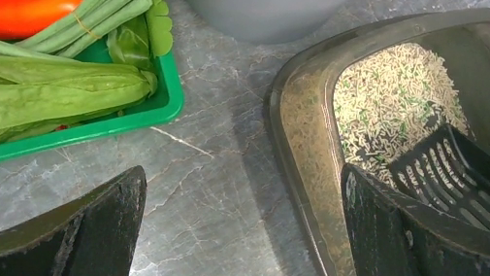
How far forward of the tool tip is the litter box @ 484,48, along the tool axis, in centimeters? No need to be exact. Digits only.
20
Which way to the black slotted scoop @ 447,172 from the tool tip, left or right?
right
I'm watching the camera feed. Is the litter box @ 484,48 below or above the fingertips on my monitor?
above
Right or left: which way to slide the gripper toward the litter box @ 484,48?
right
